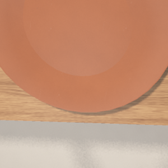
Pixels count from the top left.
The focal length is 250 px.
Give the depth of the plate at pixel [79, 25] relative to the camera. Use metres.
0.341 m
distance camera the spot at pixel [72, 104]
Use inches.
15.7 in
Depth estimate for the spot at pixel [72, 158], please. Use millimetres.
1781 mm
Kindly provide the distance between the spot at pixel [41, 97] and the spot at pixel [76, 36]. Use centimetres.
11.8 cm
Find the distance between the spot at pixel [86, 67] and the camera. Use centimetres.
37.4 cm
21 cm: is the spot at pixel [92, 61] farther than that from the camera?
Yes
